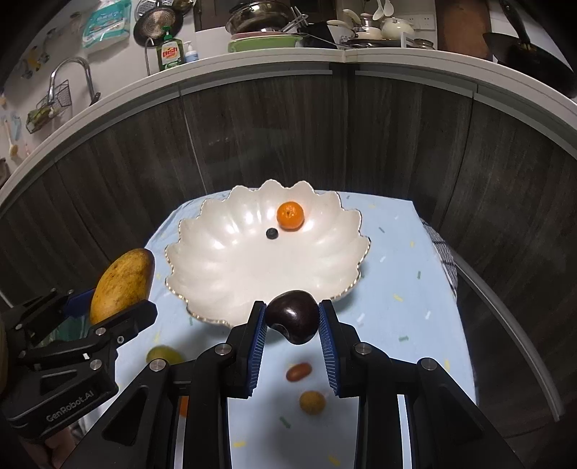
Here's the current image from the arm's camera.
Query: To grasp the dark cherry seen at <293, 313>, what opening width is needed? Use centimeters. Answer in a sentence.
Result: To fit around the dark cherry seen at <293, 313>, the fingers should spread 2.8 cm.
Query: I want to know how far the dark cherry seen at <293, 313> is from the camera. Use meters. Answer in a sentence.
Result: The depth of the dark cherry seen at <293, 313> is 0.106 m.
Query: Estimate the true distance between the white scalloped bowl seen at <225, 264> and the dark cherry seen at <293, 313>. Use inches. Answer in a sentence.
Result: The white scalloped bowl seen at <225, 264> and the dark cherry seen at <293, 313> are 10.3 in apart.
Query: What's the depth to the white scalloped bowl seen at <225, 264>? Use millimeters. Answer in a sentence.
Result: The white scalloped bowl seen at <225, 264> appears at a camera distance of 344 mm.
